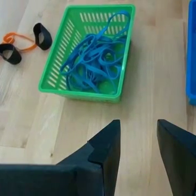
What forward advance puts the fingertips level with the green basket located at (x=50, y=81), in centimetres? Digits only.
14.6

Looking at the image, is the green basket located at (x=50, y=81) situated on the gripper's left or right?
left

